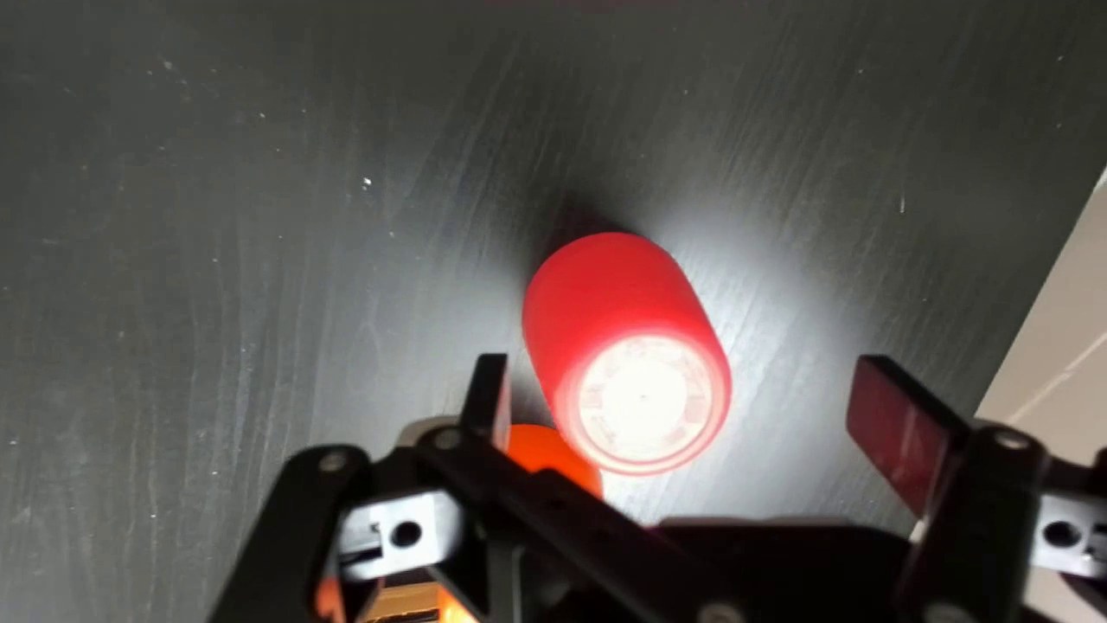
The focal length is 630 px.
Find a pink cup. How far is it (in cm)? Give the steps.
Location: (618, 295)
Edges: (541, 387), (709, 321)
Span in pixels = √((709 - 541)² + (387 - 321)²) = 180 px
Actual span ≈ 5.7 cm
Distance = focal length · actual span / span in pixels = 630 · 5.7 / 180 = 19.9 cm
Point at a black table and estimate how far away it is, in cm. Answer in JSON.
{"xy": [260, 260], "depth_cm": 25.8}
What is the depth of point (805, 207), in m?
0.27
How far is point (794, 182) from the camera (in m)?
0.26
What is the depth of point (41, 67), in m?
0.23
